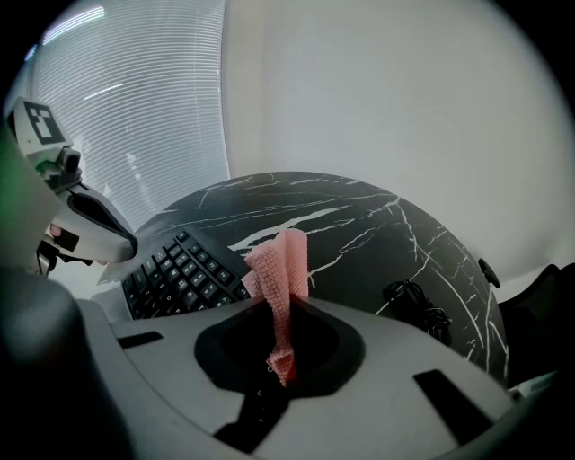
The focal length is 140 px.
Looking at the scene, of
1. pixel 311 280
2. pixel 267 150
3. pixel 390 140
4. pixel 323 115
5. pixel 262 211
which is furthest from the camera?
pixel 267 150

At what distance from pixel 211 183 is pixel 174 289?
956 millimetres

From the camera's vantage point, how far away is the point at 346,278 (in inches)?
6.07

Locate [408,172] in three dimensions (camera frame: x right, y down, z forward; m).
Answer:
(0.535, -0.245, 0.456)

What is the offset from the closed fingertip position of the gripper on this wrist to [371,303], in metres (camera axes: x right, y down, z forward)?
(0.103, 0.033, 0.023)

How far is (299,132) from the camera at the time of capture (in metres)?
0.718

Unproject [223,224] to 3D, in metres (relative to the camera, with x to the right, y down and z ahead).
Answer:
(-0.108, -0.007, 0.216)

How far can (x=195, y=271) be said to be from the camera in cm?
12.4

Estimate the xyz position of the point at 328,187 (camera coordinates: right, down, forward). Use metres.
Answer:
(0.110, -0.110, 0.346)

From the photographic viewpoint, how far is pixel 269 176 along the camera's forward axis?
1.243 ft

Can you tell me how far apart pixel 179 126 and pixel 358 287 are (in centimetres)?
103.5

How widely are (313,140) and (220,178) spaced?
0.686 m

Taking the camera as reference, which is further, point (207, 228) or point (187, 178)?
point (187, 178)

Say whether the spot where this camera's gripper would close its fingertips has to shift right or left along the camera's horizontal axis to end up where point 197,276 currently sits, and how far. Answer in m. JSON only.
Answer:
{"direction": "left", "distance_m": 0.086}

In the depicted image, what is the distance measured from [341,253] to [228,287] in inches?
5.89

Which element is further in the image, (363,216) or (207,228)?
(363,216)

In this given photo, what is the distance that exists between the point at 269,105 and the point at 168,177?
79.9 centimetres

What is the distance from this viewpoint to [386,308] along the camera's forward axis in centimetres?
12.3

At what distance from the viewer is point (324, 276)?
0.511ft

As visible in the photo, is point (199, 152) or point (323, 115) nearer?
point (323, 115)

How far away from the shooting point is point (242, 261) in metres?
0.139

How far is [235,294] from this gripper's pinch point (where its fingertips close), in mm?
41

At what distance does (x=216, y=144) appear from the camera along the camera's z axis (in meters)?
0.753

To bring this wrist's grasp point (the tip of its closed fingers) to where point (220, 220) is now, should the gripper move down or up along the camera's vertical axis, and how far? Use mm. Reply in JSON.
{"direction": "up", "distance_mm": 67}

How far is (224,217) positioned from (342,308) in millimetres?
224

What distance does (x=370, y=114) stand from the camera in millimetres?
441

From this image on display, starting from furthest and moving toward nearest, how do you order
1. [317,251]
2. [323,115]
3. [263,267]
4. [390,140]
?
[323,115], [390,140], [317,251], [263,267]
